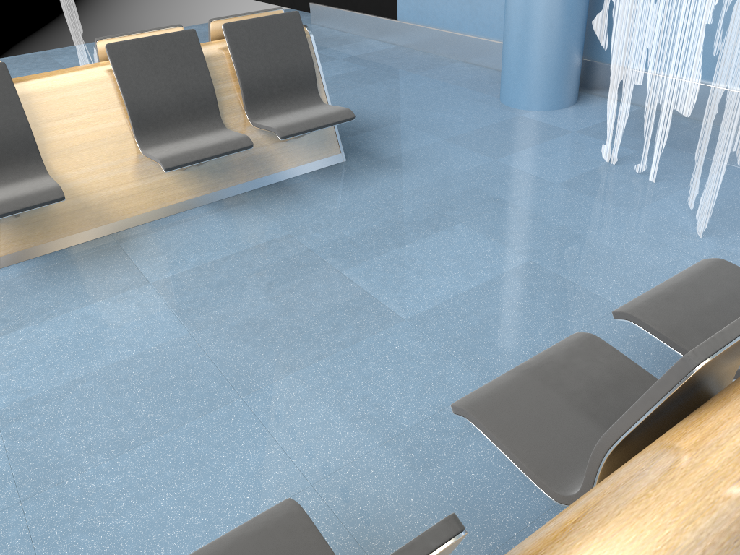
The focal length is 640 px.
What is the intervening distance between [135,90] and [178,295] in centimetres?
122

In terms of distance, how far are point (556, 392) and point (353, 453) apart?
2.34 ft

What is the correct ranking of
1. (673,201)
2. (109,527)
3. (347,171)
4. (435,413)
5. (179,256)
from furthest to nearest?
(347,171) → (673,201) → (179,256) → (435,413) → (109,527)

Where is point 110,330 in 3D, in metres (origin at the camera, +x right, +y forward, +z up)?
(-1.09, 2.68, -0.22)

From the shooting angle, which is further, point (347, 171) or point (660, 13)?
point (347, 171)

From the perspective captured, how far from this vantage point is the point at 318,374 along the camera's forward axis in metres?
2.37

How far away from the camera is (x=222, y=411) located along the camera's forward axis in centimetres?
223

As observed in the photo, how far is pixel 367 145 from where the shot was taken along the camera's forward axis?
4.35 metres

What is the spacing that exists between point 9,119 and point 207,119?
3.21 ft

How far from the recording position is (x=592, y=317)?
258 cm

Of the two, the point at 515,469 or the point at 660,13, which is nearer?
the point at 515,469

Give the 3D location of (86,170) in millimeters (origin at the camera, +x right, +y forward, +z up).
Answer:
(-1481, 3345, 560)

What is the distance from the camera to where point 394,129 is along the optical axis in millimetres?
4591

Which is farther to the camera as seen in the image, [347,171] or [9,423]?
[347,171]

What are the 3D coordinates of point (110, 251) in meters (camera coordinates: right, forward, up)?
(-1.32, 3.27, 0.13)

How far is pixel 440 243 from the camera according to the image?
10.4 ft

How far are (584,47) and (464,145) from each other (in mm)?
1568

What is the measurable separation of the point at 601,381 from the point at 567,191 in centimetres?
210

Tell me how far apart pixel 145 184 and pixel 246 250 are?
2.55ft

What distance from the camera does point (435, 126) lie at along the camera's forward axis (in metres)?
4.59

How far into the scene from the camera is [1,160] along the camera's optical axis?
3104mm

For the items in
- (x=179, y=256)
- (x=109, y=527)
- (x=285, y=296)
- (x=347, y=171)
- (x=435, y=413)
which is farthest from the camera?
(x=347, y=171)

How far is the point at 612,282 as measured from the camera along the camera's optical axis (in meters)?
2.78
